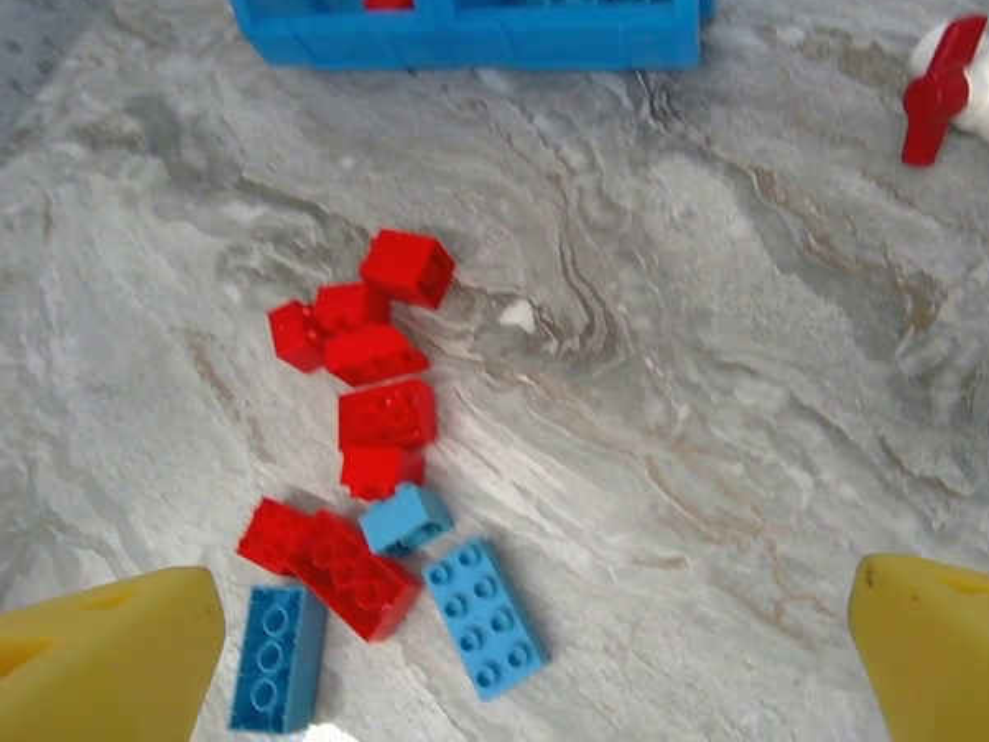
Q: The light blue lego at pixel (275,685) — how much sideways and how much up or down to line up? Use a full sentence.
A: Getting the TCP in line with the light blue lego at pixel (275,685) takes 11.8 cm left and 19.7 cm down.
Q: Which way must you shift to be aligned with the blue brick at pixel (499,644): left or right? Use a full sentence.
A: Aligning the TCP with the blue brick at pixel (499,644) requires a shift to the left.
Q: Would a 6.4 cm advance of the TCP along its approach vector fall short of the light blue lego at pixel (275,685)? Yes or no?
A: Yes.
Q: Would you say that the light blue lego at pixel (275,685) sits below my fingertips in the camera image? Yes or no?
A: Yes.
